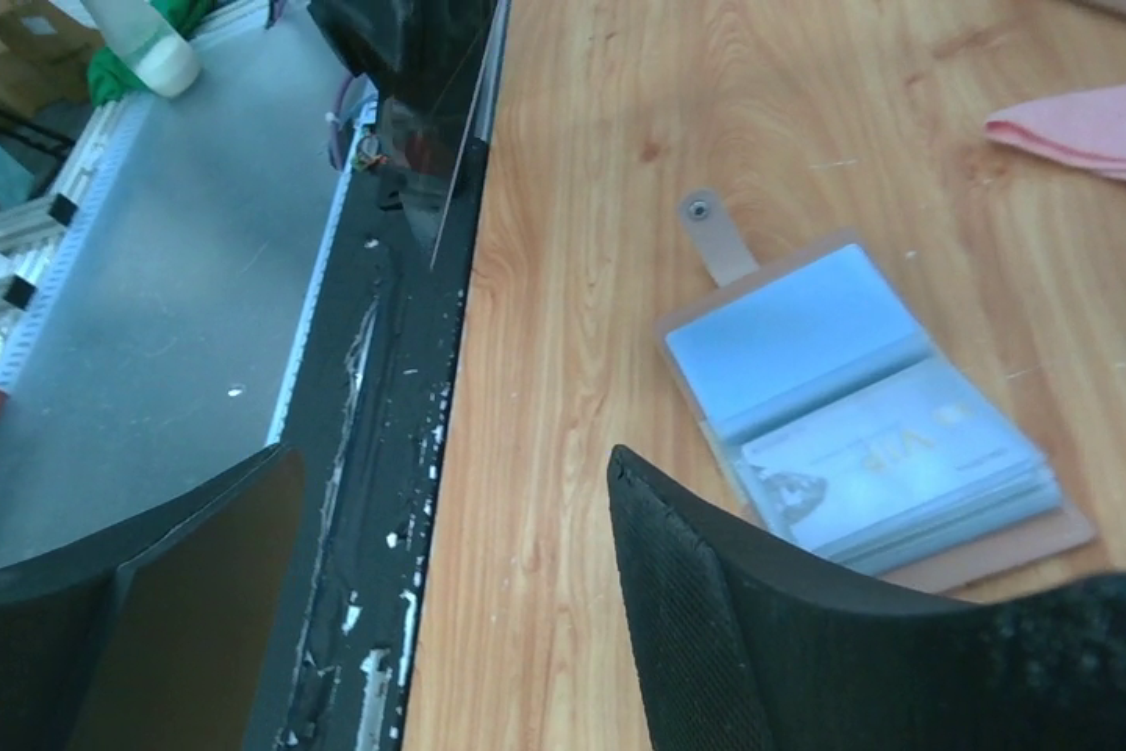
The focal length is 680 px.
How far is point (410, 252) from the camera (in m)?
0.465
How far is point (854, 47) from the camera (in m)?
0.387
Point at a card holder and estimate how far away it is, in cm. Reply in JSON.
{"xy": [790, 348], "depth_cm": 30.1}
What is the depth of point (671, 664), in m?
0.096
